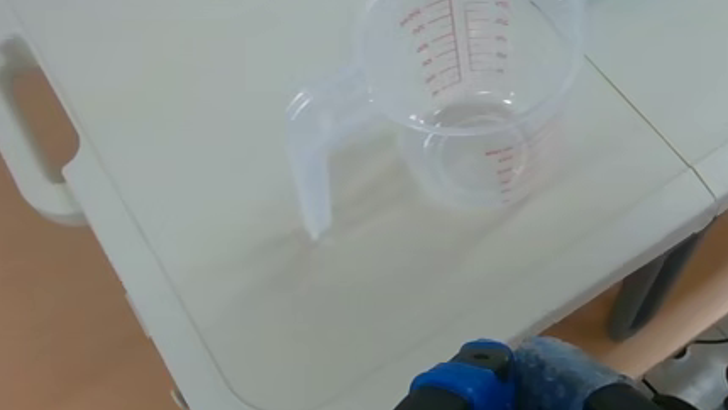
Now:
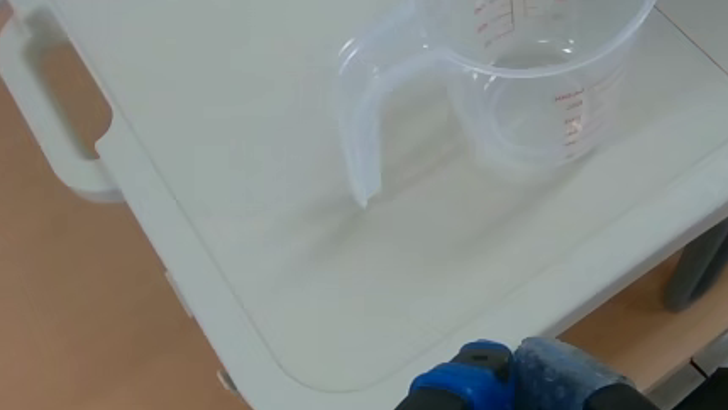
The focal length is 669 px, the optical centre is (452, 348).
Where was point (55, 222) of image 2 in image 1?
[20, 234]
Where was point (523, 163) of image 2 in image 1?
[466, 204]
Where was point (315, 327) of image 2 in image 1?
[265, 352]
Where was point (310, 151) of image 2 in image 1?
[267, 185]
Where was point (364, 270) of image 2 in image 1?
[314, 299]
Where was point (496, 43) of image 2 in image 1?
[444, 92]
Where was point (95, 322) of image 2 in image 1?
[57, 334]
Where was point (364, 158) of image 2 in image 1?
[315, 197]
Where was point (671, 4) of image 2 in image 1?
[606, 62]
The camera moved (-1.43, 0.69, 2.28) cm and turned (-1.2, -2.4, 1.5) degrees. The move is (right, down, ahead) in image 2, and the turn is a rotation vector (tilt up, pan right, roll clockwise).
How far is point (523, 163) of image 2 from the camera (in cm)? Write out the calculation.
Same point in image 1: (466, 204)
Lens distortion: small
With the camera's turn undone = (466, 204) rotated by (1.2, 2.4, -1.5) degrees = (490, 188)
Parallax in x = 490 − 523 = -33 px
Pixels from centre = 490 − 452 = 38 px
Depth = (focal length × move right − pixels from centre × move ahead) ÷ parallax = (669 × (-1.43) − 38 × 2.28) ÷ (-33) = (-956.67 − 86.64) ÷ (-33) = -1043.31 ÷ (-33) = 31.6 cm
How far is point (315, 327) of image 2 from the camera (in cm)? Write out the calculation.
Same point in image 1: (265, 352)
Lens distortion: small
With the camera's turn undone = (265, 352) rotated by (1.2, 2.4, -1.5) degrees = (295, 342)
Parallax in x = 295 − 315 = -20 px
Pixels from centre = 295 − 452 = -157 px
Depth = (focal length × move right − pixels from centre × move ahead) ÷ parallax = (669 × (-1.43) − (-157) × 2.28) ÷ (-20) = (-956.67 − (-357.96)) ÷ (-20) = -598.71 ÷ (-20) = 29.9 cm
